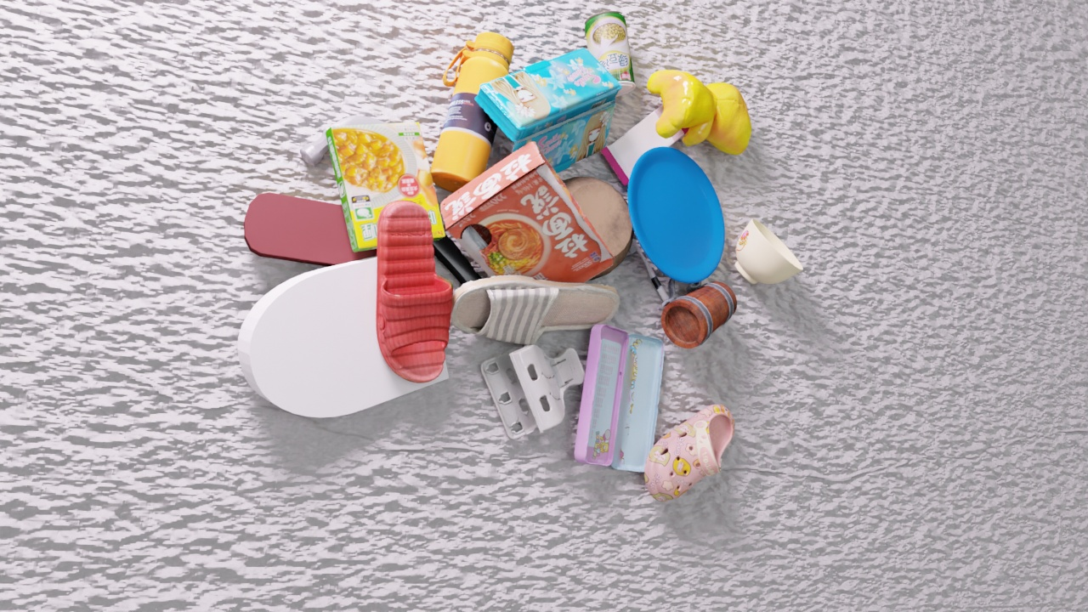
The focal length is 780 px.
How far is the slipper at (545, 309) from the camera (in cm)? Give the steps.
Edges: (453, 296), (615, 314)
Real size parallel to the image plane ≈ 23.6 cm
Size in pixels = √((615 - 453)² + (314 - 296)²) = 163 px
Distance = focal length × real size / size in pixels = 780 × 23.6 / 163 = 112.9 cm
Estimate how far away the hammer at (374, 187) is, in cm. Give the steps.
Edges: (398, 122), (461, 282)
Real size parallel to the image plane ≈ 24.5 cm
Size in pixels = √((461 - 398)² + (282 - 122)²) = 172 px
Distance = focal length × real size / size in pixels = 780 × 24.5 / 172 = 111.1 cm
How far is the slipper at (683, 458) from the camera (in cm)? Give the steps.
Edges: (644, 482), (733, 425)
Real size parallel to the image plane ≈ 16.5 cm
Size in pixels = √((733 - 644)² + (482 - 425)²) = 106 px
Distance = focal length × real size / size in pixels = 780 × 16.5 / 106 = 121.4 cm
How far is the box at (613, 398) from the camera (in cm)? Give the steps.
Edges: (632, 332), (613, 468)
Real size parallel to the image plane ≈ 21.1 cm
Size in pixels = √((632 - 613)² + (468 - 332)²) = 137 px
Distance = focal length × real size / size in pixels = 780 × 21.1 / 137 = 120.1 cm
